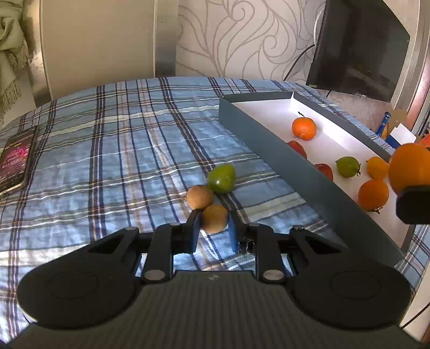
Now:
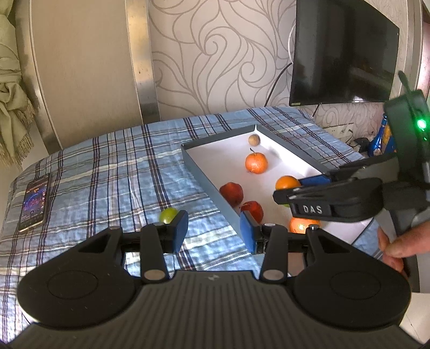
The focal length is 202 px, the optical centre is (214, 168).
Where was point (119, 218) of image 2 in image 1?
[139, 179]
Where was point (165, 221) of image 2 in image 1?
[219, 183]
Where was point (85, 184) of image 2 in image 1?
[84, 137]
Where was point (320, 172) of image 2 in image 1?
[367, 147]
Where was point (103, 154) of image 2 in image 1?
[110, 104]
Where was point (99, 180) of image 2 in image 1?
[104, 132]
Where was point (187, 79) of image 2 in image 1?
[209, 41]
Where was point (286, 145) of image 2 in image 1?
[329, 116]
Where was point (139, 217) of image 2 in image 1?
[171, 179]
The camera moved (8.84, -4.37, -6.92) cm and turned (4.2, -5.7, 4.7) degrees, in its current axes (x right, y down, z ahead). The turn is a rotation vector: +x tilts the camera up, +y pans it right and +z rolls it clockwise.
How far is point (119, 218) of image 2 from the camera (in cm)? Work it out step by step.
In image 1: (139, 179)
Lens distortion: too large to triangulate
Depth: about 27.3 cm
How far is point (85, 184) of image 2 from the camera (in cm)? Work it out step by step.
In image 1: (84, 137)
Lens distortion: too large to triangulate
Depth: about 33.1 cm
